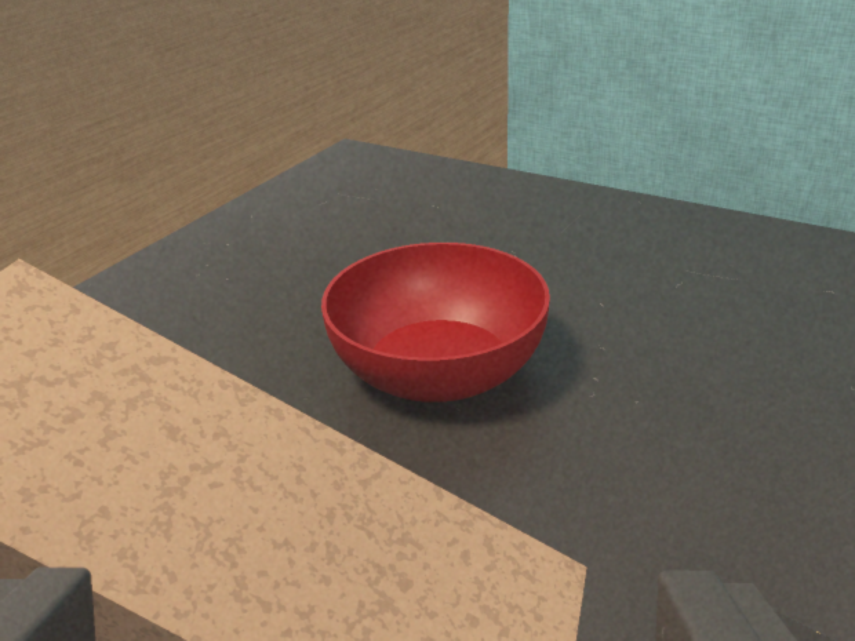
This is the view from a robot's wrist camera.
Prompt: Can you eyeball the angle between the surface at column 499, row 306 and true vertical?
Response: 37 deg

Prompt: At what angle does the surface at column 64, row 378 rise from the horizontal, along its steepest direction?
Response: 27 deg

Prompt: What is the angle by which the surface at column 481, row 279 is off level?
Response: 70 deg

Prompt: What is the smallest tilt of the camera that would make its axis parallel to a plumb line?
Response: 57 deg

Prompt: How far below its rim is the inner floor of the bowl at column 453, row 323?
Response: 3.2 cm

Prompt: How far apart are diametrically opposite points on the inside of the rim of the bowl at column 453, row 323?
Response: 9.2 cm

